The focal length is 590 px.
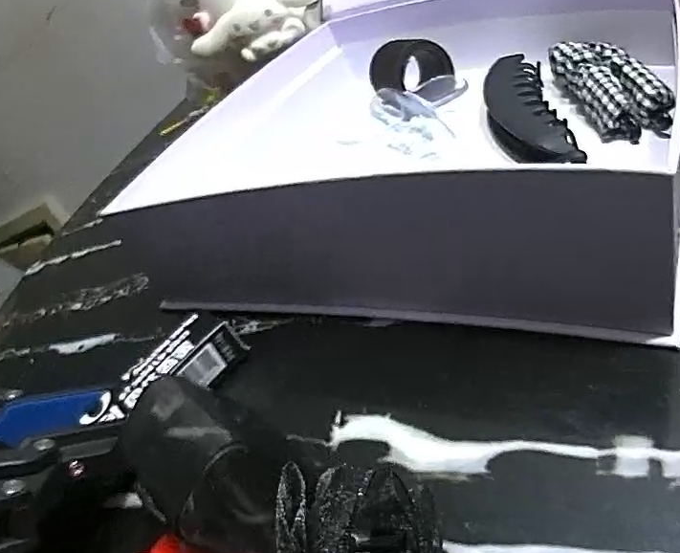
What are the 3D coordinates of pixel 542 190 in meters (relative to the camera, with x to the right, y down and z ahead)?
(0.051, -0.024, 0.144)

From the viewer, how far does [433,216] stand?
16.8 centimetres

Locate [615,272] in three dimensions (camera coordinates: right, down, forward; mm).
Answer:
(74, -4, 148)

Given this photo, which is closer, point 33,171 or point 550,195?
point 550,195

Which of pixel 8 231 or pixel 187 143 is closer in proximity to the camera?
pixel 187 143

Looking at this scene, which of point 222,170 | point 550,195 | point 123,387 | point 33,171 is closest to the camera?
point 550,195

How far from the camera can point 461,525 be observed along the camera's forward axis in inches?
5.34

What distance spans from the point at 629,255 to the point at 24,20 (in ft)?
2.904

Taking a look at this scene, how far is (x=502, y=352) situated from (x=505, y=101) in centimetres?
14.4

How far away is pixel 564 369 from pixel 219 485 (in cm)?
10.3

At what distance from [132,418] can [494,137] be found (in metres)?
0.210

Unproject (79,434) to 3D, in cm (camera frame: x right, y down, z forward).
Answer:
(-8.5, 4.7, 17.2)

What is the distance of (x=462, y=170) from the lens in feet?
0.502

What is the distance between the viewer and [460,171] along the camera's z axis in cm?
15.3

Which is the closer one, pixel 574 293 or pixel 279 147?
pixel 574 293

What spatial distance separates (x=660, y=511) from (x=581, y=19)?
281 mm

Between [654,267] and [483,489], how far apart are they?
75 millimetres

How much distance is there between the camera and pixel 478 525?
13.4cm

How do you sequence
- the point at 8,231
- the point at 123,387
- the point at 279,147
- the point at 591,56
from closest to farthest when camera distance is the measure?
the point at 123,387 → the point at 591,56 → the point at 279,147 → the point at 8,231

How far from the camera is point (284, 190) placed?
0.187 m

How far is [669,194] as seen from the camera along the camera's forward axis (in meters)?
0.125

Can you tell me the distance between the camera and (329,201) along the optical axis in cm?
18.2

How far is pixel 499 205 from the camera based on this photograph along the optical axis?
0.154m
